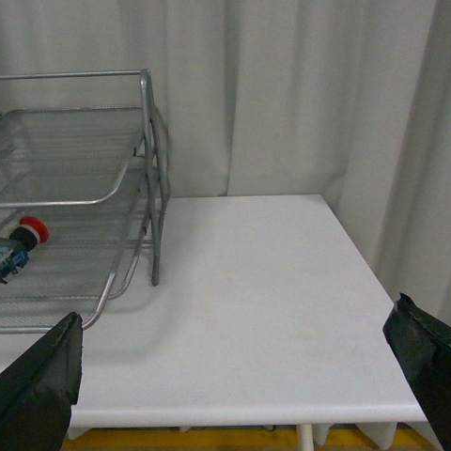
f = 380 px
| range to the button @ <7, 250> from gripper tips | 38.1 cm |
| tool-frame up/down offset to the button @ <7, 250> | down: 15.9 cm |
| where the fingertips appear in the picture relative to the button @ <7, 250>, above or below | below |
